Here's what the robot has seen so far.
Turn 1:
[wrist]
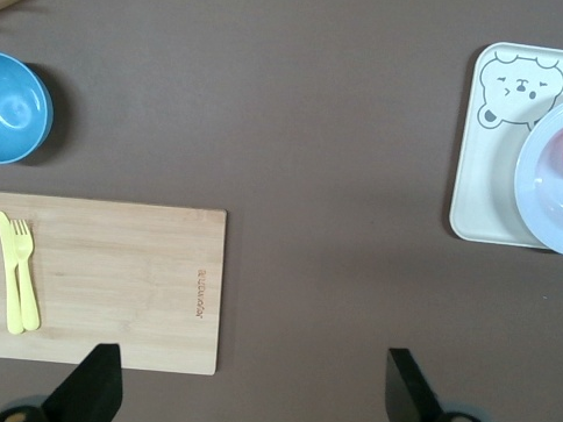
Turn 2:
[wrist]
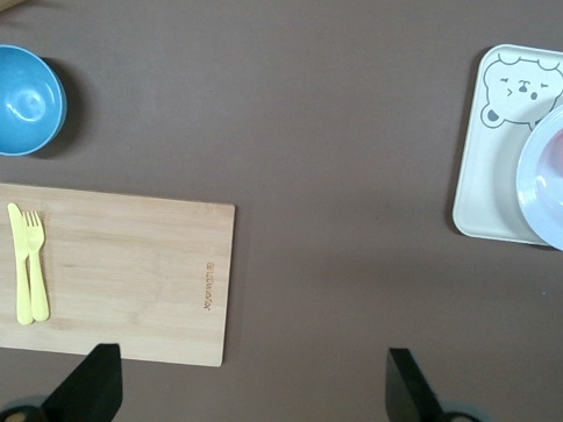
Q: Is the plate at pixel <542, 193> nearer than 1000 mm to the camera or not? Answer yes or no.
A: Yes.
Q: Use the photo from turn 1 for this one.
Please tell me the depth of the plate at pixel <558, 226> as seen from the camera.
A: 617 mm.
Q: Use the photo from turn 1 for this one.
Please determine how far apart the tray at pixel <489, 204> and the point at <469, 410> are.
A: 311 mm.
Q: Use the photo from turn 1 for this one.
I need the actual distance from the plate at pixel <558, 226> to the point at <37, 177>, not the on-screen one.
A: 716 mm.
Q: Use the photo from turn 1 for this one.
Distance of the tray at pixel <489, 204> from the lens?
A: 616 mm.
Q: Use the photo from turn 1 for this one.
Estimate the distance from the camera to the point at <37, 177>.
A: 607 mm.
